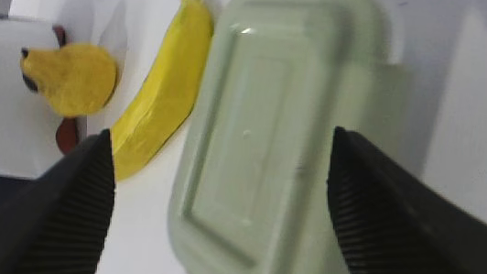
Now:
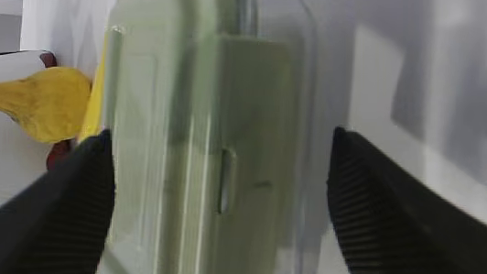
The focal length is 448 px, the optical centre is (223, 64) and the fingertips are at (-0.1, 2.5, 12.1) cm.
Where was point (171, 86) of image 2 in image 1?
[315, 92]
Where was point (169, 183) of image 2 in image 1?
[303, 170]
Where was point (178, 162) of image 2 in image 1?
[314, 155]
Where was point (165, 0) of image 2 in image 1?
[311, 19]
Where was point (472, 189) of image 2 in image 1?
out of view
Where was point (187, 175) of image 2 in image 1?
[321, 166]
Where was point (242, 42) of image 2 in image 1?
[387, 67]
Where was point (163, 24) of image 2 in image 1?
[308, 38]
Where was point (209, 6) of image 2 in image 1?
[365, 33]
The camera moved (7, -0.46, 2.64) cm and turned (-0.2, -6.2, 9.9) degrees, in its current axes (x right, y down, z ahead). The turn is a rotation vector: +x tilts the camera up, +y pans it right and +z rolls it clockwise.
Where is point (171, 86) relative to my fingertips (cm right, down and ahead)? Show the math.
In image 1: (315, 92)
Lens distortion: small
Corrected for the turn = (315, 92) rotated by (0.2, 6.2, -9.9) degrees = (370, 70)
Parallax in x = 370 - 171 = 199 px
Pixels from centre = 370 - 223 = 147 px
Depth = (focal length · move right - pixels from centre · move ahead) / parallax = (448 · 7 - 147 · 2.64) / 199 = (3136 - 388.08) / 199 = 2747.92 / 199 = 13.8 cm
Right of the camera = (x - centre x) · depth / focal length = (171 - 223) · 13.8 / 448 = -1.6 cm
Down from the camera = (y - centre y) · depth / focal length = (86 - 64) · 13.8 / 448 = 0.7 cm
From the fingertips = (right, down, depth) - fingertips = (-1.6, 0.7, 13.8) - (-0.1, 2.5, 12.1) = (-1.5, -1.8, 1.7) cm
Would closing now pinch that exact spot? no
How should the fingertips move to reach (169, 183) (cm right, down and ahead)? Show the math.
In image 1: (303, 170)
Lens distortion: small
Corrected for the turn = (303, 170) rotated by (0.2, 6.2, -9.9) degrees = (371, 151)
Parallax in x = 371 - 169 = 202 px
Pixels from centre = 371 - 223 = 148 px
Depth = (focal length · move right - pixels from centre · move ahead) / parallax = (448 · 7 - 148 · 2.64) / 202 = (3136 - 390.72) / 202 = 2745.28 / 202 = 13.6 cm
Right of the camera = (x - centre x) · depth / focal length = (169 - 223) · 13.6 / 448 = -1.6 cm
Down from the camera = (y - centre y) · depth / focal length = (183 - 64) · 13.6 / 448 = 3.6 cm
From the fingertips = (right, down, depth) - fingertips = (-1.6, 3.6, 13.6) - (-0.1, 2.5, 12.1) = (-1.5, 1.1, 1.5) cm
Would closing now pinch that exact spot? maybe
